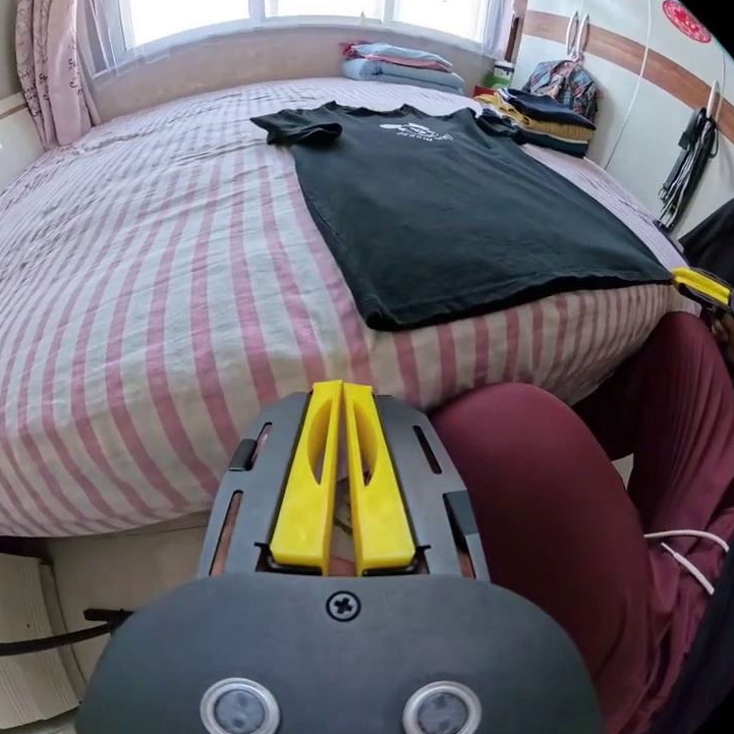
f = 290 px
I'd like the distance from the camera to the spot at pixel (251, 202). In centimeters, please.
30.0 cm
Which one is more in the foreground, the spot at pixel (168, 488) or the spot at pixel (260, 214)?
the spot at pixel (168, 488)
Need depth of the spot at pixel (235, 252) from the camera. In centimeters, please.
23.7 cm
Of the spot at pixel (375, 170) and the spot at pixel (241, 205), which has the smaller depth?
the spot at pixel (241, 205)
